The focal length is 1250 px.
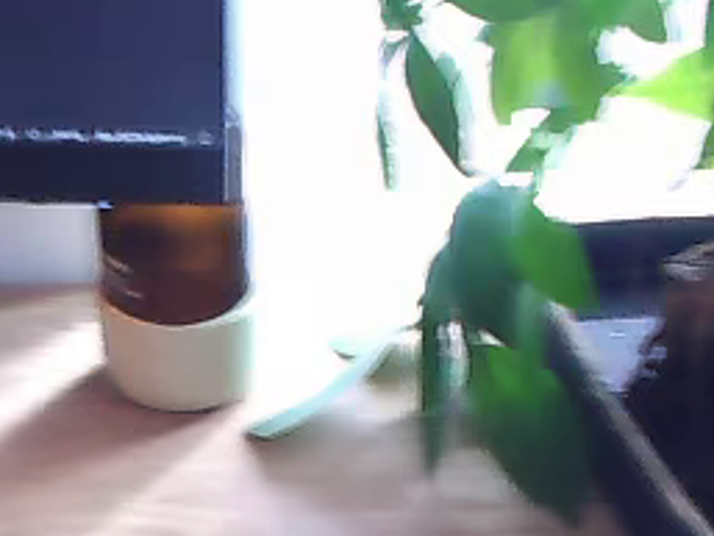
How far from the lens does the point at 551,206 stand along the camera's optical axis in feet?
1.410

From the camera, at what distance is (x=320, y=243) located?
56.7 cm

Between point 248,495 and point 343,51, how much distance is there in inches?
7.68

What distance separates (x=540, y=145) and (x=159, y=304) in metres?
0.143

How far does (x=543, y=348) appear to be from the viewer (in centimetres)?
44.9

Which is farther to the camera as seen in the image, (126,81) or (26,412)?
(26,412)

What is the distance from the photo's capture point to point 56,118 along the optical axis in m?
0.385

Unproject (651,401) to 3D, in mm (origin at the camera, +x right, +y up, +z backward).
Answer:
(101, -46, -443)

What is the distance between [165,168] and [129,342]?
9.3 centimetres

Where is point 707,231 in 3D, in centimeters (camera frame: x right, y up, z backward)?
(14.4, 1.4, -54.1)

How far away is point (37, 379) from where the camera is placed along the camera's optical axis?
0.489m

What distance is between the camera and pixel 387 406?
0.485m

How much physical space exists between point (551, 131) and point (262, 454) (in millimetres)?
150

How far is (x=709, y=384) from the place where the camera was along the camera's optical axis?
16.81 inches

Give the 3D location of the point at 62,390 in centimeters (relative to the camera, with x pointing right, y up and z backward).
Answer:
(-11.5, -4.7, -48.2)

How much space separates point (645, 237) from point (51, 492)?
27.1 cm

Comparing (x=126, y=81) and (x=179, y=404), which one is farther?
(x=179, y=404)

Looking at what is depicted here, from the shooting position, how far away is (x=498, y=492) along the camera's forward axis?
1.445ft

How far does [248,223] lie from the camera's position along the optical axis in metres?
0.457

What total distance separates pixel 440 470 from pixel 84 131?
0.568ft
